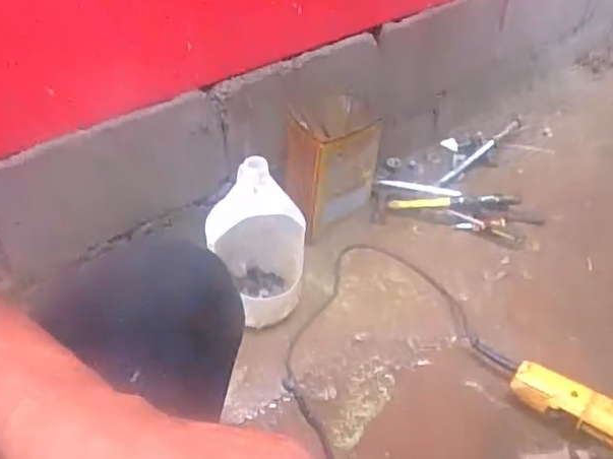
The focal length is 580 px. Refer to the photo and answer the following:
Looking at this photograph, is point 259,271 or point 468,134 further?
point 468,134

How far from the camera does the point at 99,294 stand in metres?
0.50

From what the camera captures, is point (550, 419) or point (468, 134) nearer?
point (550, 419)

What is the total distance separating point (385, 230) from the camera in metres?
1.23

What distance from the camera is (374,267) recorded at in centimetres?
112.3

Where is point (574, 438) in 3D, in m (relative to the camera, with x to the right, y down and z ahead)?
(0.376, 0.294, 0.833)

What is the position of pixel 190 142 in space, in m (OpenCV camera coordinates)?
(-0.200, -0.150, 0.984)

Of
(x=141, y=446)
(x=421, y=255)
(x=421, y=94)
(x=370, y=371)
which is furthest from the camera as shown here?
(x=421, y=94)

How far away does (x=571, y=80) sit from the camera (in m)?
1.67

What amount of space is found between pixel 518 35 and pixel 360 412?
3.162ft

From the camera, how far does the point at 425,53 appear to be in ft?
4.41

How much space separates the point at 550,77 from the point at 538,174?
50.1cm

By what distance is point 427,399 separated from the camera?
896 millimetres

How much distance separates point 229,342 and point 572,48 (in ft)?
5.20

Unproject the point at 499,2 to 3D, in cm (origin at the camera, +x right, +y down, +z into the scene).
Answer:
(40.9, -48.3, 125.0)

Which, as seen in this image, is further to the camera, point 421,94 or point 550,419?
point 421,94

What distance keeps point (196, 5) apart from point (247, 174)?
0.873ft

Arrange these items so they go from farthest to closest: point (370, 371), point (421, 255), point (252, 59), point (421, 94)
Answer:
1. point (421, 94)
2. point (421, 255)
3. point (252, 59)
4. point (370, 371)

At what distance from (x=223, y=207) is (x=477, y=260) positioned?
1.796ft

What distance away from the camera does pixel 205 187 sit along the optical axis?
1028mm

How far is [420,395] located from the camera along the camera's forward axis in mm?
902

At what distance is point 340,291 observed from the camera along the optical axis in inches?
42.30

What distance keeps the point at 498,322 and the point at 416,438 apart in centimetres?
27.5
